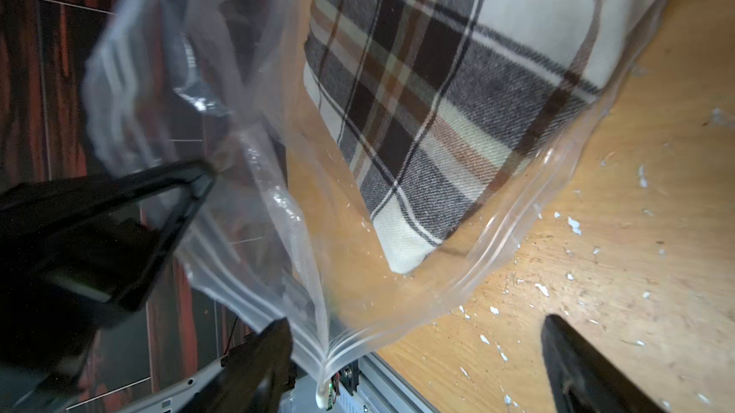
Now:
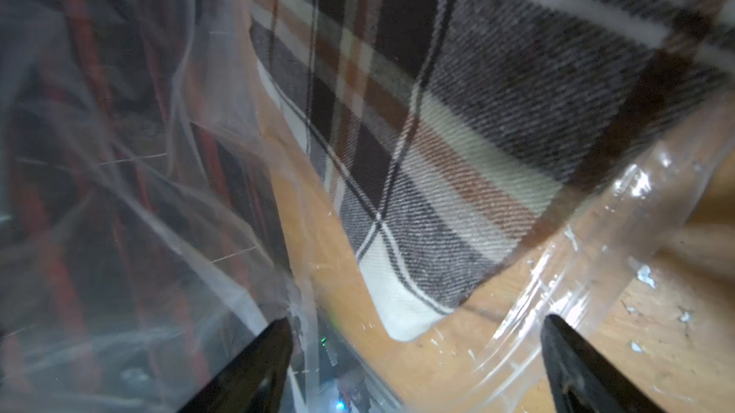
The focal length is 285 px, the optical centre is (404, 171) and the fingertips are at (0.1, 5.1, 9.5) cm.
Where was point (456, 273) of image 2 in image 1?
[447, 212]
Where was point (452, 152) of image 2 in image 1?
[454, 134]
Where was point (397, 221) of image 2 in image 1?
[410, 183]
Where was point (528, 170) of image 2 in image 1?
[495, 141]
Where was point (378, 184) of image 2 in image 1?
[400, 158]
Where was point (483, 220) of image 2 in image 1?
[468, 174]
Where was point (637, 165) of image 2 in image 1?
[548, 144]
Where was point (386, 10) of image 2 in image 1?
[424, 47]
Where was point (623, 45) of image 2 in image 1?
[543, 83]
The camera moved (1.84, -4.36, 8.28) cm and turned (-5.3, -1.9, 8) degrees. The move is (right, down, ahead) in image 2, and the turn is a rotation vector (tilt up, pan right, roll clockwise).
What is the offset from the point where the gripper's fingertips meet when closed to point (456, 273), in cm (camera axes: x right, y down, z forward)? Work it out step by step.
Match in image 1: (447, 212)
Lens distortion: small
Corrected for the turn = (447, 212) rotated by (5.3, 1.9, -8) degrees = (460, 179)
Parallax in y = 179 - 273 = -94 px
Pixels from centre = 179 - 171 = 8 px
Depth = (focal length · move down - pixels from centre · move ahead) / parallax = (285 · (-4.36) - 8 · 8.28) / (-94) = (-1242.6 - 66.24) / (-94) = -1308.84 / (-94) = 13.9 cm
Right of the camera ≈ 2.5 cm
Down from the camera ≈ 4.7 cm
Offset = (right, down, depth) - fingertips = (2.5, 4.7, 13.9) - (0.1, 5.1, 9.5) = (2.4, -0.4, 4.4) cm
Between the fingers? no
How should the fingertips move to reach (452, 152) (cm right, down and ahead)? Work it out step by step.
Match in image 1: (454, 134)
Lens distortion: small
Corrected for the turn = (454, 134) rotated by (5.3, 1.9, -8) degrees = (457, 99)
Parallax in y = 99 - 152 = -53 px
Pixels from centre = 99 - 171 = -72 px
Depth = (focal length · move down - pixels from centre · move ahead) / parallax = (285 · (-4.36) - (-72) · 8.28) / (-53) = (-1242.6 - (-596.16)) / (-53) = -646.44 / (-53) = 12.2 cm
Right of the camera = (x - centre x) · depth / focal length = (452 - 404) · 12.2 / 285 = 2.1 cm
Down from the camera = (y - centre y) · depth / focal length = (152 - 171) · 12.2 / 285 = -0.8 cm
Offset = (right, down, depth) - fingertips = (2.1, -0.8, 12.2) - (0.1, 5.1, 9.5) = (2.0, -5.9, 2.7) cm
Between the fingers? no
